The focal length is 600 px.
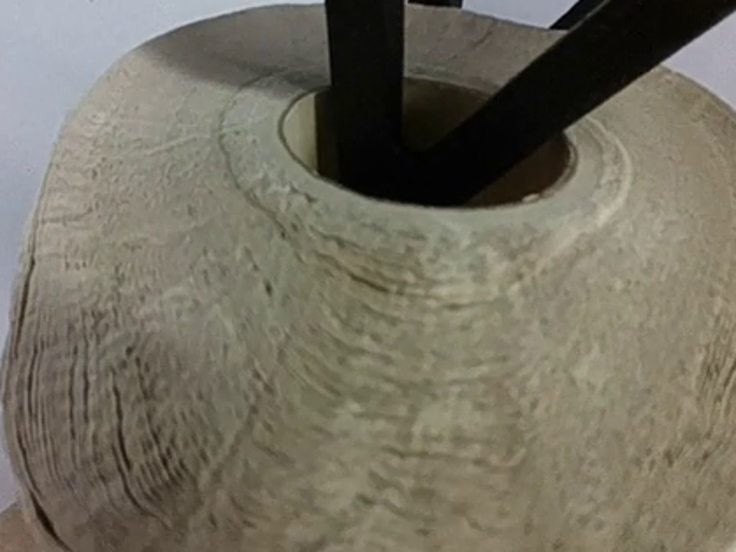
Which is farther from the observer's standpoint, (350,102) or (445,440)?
(350,102)

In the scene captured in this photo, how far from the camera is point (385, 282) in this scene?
2.83 inches

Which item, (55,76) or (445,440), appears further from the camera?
(55,76)

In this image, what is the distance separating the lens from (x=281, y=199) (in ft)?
0.258

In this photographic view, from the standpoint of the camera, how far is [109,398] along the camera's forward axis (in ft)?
0.209

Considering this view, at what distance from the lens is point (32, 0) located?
17.90 inches

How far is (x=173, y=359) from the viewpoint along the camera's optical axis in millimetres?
67

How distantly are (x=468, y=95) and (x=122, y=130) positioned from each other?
0.056 m

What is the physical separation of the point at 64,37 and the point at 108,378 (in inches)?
18.99

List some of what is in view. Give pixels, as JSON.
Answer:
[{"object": "core", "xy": [538, 171]}]

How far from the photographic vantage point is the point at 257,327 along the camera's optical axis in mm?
69

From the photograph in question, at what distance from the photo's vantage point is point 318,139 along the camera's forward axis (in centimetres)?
9.5

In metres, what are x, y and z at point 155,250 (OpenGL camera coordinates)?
(-0.028, 0.003, -0.075)

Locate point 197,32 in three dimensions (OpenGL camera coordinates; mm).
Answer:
(-34, 48, -110)

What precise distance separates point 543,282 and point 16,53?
1.647ft

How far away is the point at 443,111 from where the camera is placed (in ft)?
0.307

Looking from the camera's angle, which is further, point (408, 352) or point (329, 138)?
point (329, 138)

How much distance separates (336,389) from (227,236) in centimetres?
2.6
